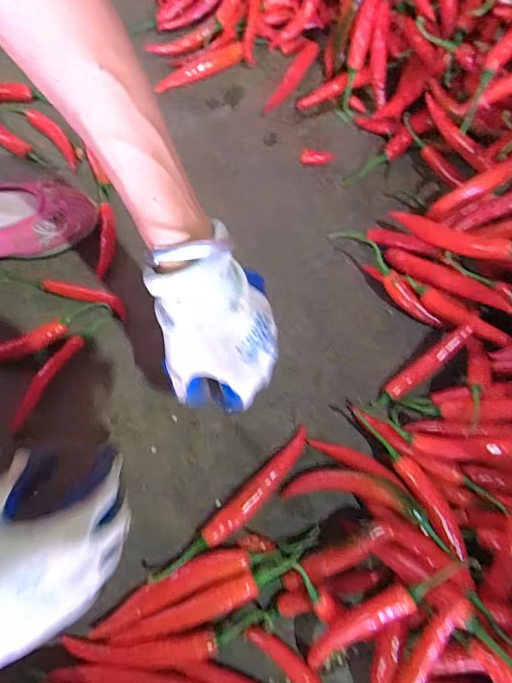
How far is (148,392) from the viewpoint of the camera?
1.420 feet

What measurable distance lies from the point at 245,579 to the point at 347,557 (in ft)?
0.29

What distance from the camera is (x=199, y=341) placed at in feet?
0.88

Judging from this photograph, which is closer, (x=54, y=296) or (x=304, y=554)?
(x=304, y=554)

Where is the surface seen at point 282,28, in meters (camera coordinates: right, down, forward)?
(0.038, -0.450, 0.598)

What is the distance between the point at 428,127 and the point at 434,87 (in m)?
0.04

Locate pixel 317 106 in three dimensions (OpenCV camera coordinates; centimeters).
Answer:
(8.3, -31.6, 55.9)

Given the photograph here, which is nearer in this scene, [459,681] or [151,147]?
[151,147]

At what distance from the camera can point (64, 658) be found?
34.1 cm

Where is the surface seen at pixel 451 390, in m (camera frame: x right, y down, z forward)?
(0.189, 0.047, 0.401)

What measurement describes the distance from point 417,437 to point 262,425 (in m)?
0.14

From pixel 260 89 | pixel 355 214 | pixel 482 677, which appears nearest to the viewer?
pixel 482 677

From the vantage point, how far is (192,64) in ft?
1.89

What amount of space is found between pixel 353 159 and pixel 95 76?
400 mm

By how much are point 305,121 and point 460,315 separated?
0.33 m

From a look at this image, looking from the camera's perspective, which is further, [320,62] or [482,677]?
[320,62]

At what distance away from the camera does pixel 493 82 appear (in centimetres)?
40.5

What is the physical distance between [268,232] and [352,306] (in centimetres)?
13.6

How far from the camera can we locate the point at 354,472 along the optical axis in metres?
0.38

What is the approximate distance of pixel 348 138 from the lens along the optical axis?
0.54 m

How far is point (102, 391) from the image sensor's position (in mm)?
431

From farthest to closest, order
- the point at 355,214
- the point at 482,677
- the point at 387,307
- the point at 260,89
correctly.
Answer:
the point at 260,89
the point at 355,214
the point at 387,307
the point at 482,677

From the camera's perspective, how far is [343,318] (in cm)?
45.4
